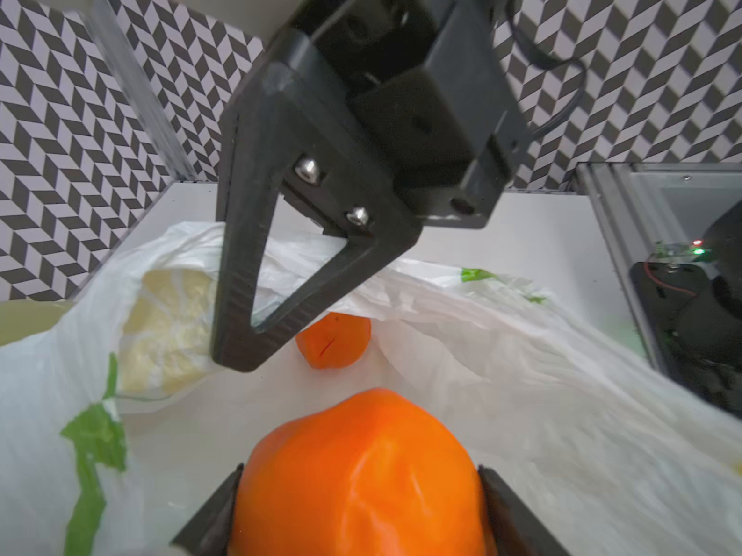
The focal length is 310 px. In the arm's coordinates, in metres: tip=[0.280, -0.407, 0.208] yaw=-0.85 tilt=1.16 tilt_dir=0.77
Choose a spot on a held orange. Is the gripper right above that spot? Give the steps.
Held orange: pixel (362, 474)
Going straight down, the gripper lands at: (345, 477)
Gap right in the image ≈ 0.007 m
Gap up in the image ≈ -0.006 m
Image right, in the arm's axes = (cos(yaw), sin(yaw)) = (cos(-0.85), sin(-0.85)) = (0.660, -0.751)
Image up, in the arm's axes = (-sin(yaw), cos(yaw)) = (0.751, 0.660)
Move = gap right × image right + gap up × image up = 0.007 × (0.660, -0.751) + (-0.006) × (0.751, 0.660) = (0.000, -0.009) m
Target = tip + move = (0.280, -0.407) + (0.000, -0.009) = (0.280, -0.416) m
Length of the move = √(0.000² + (-0.009)²) = 0.009 m
Lined up (within 0.02 m)? 0.009 < 0.02, so yes
